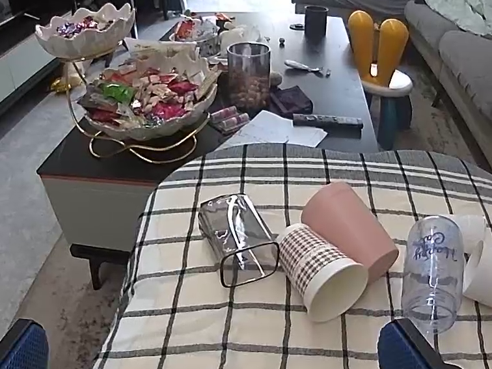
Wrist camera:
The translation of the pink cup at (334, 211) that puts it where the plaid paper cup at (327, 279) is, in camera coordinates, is 2.8 centimetres left, 6.1 centimetres down and 7.1 centimetres back.
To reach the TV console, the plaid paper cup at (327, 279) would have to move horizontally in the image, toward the left.
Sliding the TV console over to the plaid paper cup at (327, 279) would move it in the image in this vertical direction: down.
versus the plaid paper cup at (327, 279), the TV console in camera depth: farther
